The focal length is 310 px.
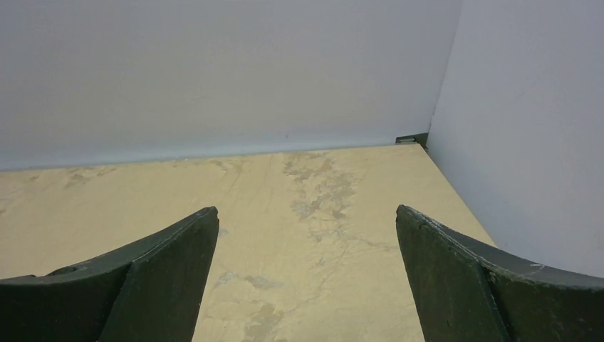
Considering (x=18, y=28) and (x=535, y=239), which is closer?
(x=535, y=239)

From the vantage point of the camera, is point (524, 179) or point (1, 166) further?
point (1, 166)

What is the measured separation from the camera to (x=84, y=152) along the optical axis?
539mm

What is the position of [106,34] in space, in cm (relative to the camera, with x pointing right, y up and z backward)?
(-29.0, 20.3, -44.0)

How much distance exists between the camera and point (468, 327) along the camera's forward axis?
0.08 m

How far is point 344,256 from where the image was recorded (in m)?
0.37

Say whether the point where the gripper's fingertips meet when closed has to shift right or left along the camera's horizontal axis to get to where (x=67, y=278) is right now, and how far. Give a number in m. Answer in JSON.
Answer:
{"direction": "left", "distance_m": 0.047}

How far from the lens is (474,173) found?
1.477 feet

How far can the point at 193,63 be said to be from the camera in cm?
47.7

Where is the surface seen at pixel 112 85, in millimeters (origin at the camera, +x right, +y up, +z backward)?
(-306, 140, -481)

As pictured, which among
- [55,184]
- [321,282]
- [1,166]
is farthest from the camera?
[1,166]

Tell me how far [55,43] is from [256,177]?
344 mm

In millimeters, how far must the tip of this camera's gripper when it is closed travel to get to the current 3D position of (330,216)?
273

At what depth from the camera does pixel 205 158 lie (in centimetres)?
53.9

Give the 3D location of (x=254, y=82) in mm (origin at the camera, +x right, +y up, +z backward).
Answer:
(-87, 151, -504)

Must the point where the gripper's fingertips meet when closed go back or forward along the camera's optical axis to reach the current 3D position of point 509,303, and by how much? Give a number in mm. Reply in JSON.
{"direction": "back", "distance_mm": 82}

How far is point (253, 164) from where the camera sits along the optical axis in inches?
20.42

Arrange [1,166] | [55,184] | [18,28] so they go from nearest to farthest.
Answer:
1. [18,28]
2. [55,184]
3. [1,166]

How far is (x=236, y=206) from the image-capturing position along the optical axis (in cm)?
43.6

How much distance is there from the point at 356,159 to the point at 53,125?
50.8 centimetres

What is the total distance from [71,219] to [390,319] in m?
0.43

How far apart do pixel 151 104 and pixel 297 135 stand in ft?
0.82

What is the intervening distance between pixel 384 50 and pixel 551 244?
350 millimetres

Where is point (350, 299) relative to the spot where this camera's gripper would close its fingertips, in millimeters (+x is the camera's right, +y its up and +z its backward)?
(46, -103, -172)

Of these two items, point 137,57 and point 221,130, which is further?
point 221,130

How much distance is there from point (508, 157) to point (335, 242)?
0.24 m

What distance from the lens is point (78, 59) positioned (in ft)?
1.49
